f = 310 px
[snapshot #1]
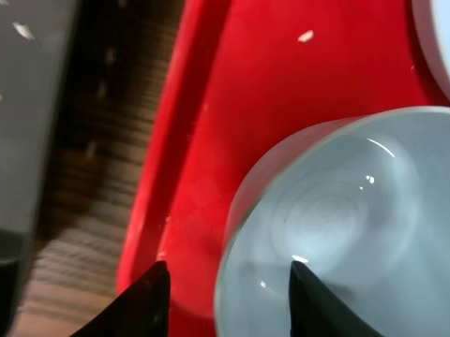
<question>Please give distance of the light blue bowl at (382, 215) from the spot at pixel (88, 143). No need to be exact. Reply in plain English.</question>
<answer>Straight-line distance, the light blue bowl at (382, 215) to the spot at pixel (88, 143): 13 cm.</answer>
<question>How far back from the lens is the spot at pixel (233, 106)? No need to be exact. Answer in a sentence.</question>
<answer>From the viewpoint of this photo, the spot at pixel (233, 106) is 12 cm away.</answer>
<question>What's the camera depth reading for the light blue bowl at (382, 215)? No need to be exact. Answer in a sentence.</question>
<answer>The light blue bowl at (382, 215) is at a depth of 14 cm.</answer>
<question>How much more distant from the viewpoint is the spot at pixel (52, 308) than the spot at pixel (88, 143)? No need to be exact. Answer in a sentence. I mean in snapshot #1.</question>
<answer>The extra depth of the spot at pixel (52, 308) over the spot at pixel (88, 143) is 2 cm.</answer>
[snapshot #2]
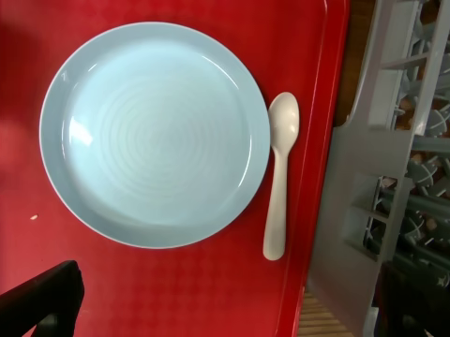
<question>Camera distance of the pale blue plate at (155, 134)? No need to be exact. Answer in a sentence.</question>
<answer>As far as I can tell, the pale blue plate at (155, 134) is 27 cm from the camera.</answer>
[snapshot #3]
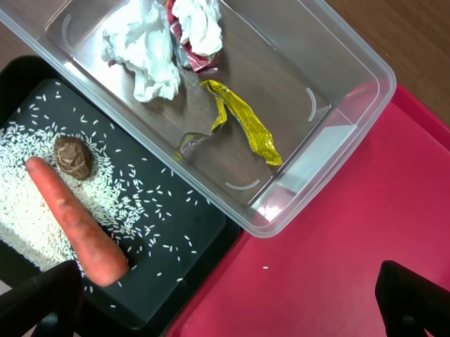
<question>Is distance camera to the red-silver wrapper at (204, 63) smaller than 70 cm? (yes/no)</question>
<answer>yes</answer>
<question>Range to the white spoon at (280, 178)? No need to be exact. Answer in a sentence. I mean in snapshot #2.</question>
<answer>The distance from the camera to the white spoon at (280, 178) is 28 cm.</answer>
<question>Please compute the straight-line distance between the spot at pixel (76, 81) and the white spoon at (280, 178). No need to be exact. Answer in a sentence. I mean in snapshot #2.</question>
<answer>The Euclidean distance from the spot at pixel (76, 81) to the white spoon at (280, 178) measures 19 cm.</answer>
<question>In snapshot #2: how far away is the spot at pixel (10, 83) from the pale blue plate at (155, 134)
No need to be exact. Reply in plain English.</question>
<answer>Straight-line distance, the pale blue plate at (155, 134) to the spot at pixel (10, 83): 12 cm.</answer>
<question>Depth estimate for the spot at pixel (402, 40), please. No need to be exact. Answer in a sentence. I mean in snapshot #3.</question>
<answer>From the lens, the spot at pixel (402, 40) is about 36 cm away.</answer>
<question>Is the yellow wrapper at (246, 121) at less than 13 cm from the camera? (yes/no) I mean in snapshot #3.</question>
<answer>no</answer>
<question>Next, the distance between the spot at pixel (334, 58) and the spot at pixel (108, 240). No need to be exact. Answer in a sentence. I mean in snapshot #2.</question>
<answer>A straight line from the spot at pixel (334, 58) to the spot at pixel (108, 240) would be 27 cm long.</answer>
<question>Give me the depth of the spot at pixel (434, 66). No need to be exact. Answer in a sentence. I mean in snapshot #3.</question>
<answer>Relative to the camera, the spot at pixel (434, 66) sits at a depth of 37 cm.</answer>
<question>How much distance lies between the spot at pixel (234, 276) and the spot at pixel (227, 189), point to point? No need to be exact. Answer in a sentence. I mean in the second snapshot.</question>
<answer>The 3D distance between the spot at pixel (234, 276) and the spot at pixel (227, 189) comes to 9 cm.</answer>
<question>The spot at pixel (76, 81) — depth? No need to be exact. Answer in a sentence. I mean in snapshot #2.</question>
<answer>Looking through the camera, the spot at pixel (76, 81) is about 25 cm away.</answer>
